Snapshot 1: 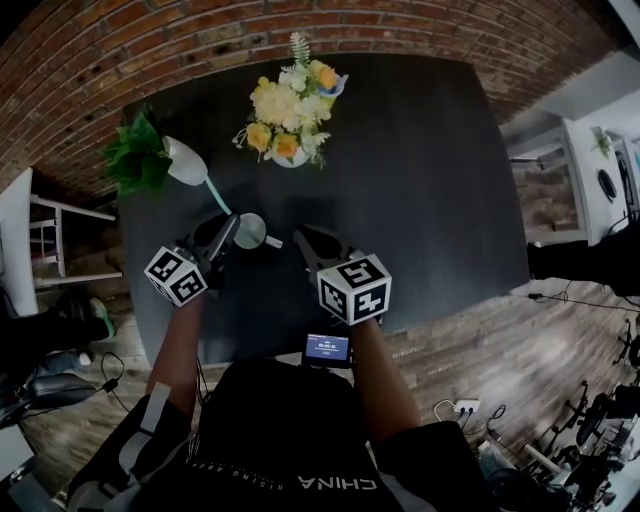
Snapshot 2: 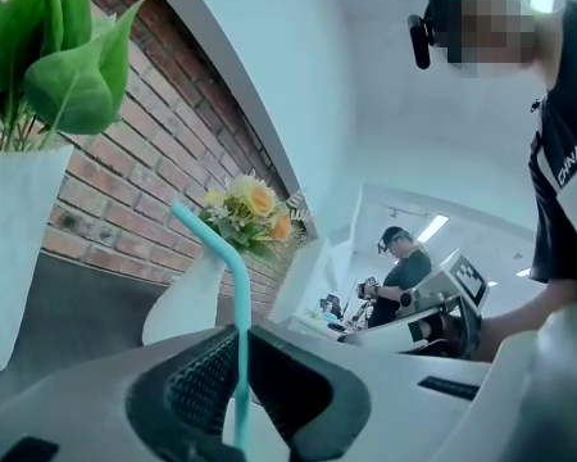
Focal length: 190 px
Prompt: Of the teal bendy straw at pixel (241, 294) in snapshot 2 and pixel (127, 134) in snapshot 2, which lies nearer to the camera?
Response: the teal bendy straw at pixel (241, 294) in snapshot 2

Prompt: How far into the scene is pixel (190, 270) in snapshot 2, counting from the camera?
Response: 24.9 cm

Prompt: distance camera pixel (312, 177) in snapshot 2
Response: 115.8 cm

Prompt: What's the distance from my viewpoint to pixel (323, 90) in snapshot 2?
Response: 103.2 cm

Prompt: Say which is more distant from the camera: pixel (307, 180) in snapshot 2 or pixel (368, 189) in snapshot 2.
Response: pixel (368, 189) in snapshot 2

